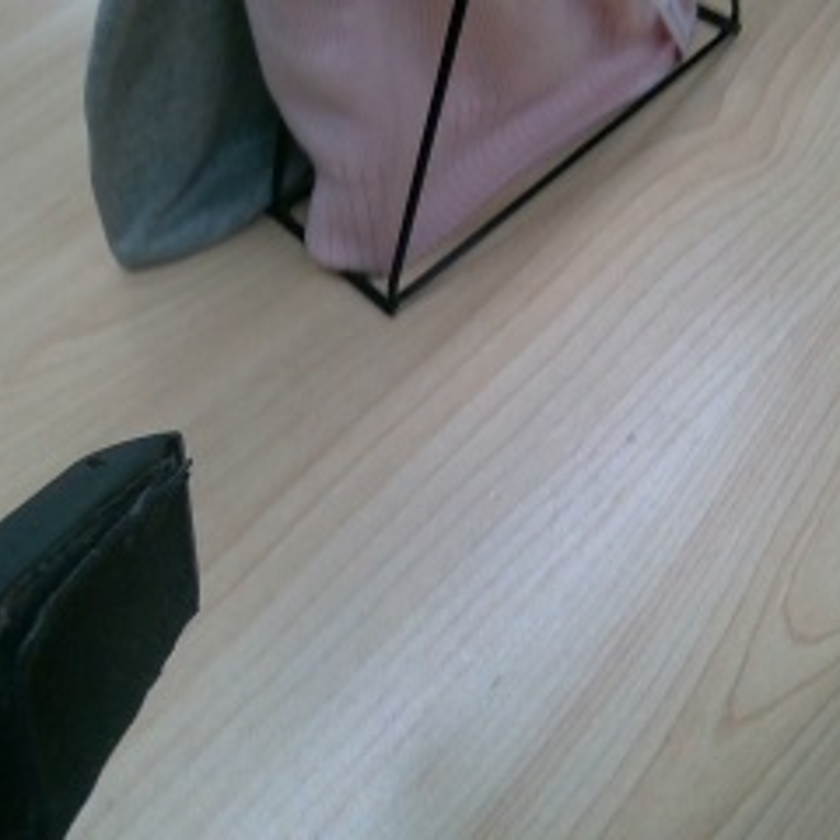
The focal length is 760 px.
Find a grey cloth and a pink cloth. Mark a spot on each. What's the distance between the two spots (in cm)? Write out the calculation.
Grey cloth: at (183, 113), depth ≈ 24.0 cm
Pink cloth: at (558, 57), depth ≈ 26.1 cm
Offset in the image plane ≈ 12.5 cm
Depth offset = 26.1 - 24.0 = 2.1 cm
Total distance = √(offset in the image plane² + depth offset²) = √(12.5² + 2.1²) = 12.7 cm
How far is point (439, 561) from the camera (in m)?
0.211
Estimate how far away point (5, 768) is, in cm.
6.2
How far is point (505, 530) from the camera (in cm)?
21.4
